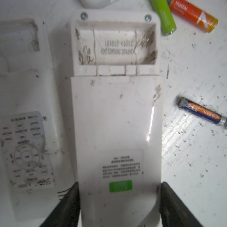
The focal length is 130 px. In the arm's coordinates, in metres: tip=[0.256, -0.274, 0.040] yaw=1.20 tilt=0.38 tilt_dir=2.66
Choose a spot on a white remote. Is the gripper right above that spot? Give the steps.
White remote: pixel (116, 120)
Where the gripper would land: (118, 188)
Gap right in the image ≈ -0.002 m
Gap up in the image ≈ 0.047 m
Image right, in the arm's axes = (cos(yaw), sin(yaw)) = (cos(1.20), sin(1.20)) = (0.362, 0.932)
Image up, in the arm's axes = (-sin(yaw), cos(yaw)) = (-0.932, 0.362)
Move = gap right · image right + gap up · image up = -0.002 · (0.362, 0.932) + 0.047 · (-0.932, 0.362) = (-0.045, 0.015) m
Goal = tip + move = (0.256, -0.274) + (-0.045, 0.015) = (0.211, -0.259) m
Length of the move = √((-0.045)² + 0.015²) = 0.047 m
Lined up (within 0.02 m)? 0.047 ≥ 0.02, so no
